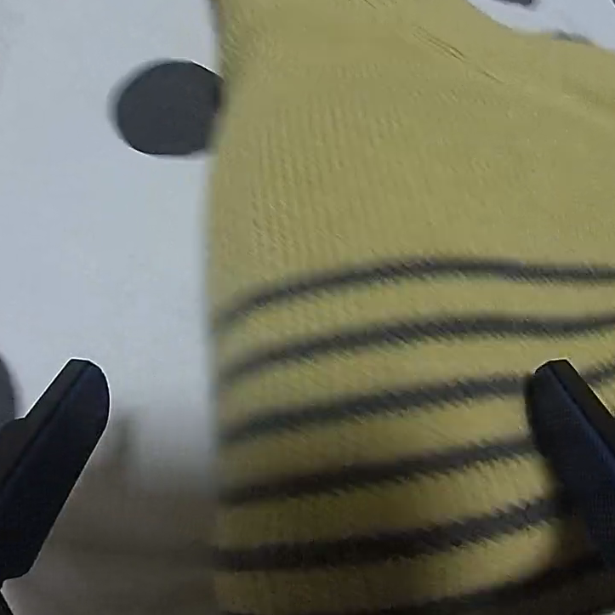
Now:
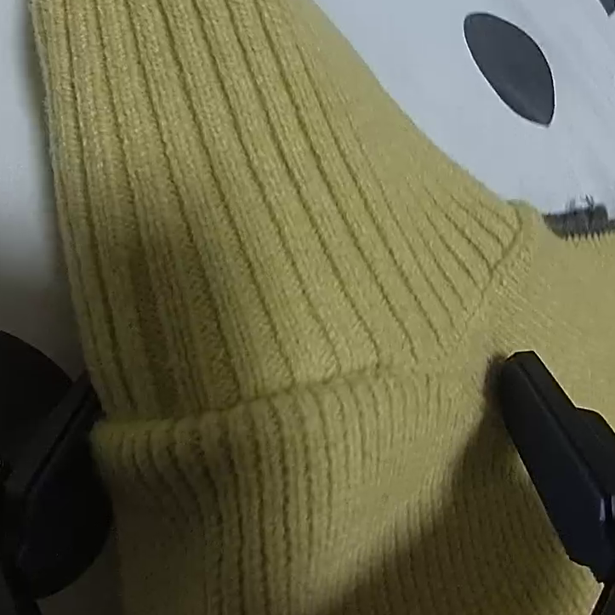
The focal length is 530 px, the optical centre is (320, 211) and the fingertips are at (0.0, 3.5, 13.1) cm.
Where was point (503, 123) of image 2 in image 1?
[482, 1]
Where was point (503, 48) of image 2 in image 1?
out of view
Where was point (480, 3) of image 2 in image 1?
out of view
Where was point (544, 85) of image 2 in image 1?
out of view
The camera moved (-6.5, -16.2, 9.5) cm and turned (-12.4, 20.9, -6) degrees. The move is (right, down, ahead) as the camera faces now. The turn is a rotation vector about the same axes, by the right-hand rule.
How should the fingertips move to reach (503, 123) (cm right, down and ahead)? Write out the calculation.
Same point in image 1: (482, 1)
Lens distortion: too large to triangulate
Depth ≈ 20.5 cm
Right of the camera ≈ 7.5 cm
Down from the camera ≈ -3.6 cm
Offset = (right, down, depth) − fingertips = (7.5, -3.6, 20.5) − (0.0, 3.5, 13.1) = (7.5, -7.1, 7.4) cm
Would closing now pinch that exact spot? no
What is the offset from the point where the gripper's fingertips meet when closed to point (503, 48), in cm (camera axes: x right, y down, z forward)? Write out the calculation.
Same point in image 1: out of view, so can't triangulate
Depth ≈ 22.9 cm
Right of the camera ≈ 8.6 cm
Down from the camera ≈ -7.6 cm
Offset = (right, down, depth) − fingertips = (8.6, -7.6, 22.9) − (0.0, 3.5, 13.1) = (8.6, -11.1, 9.8) cm
Would closing now pinch that exact spot? no
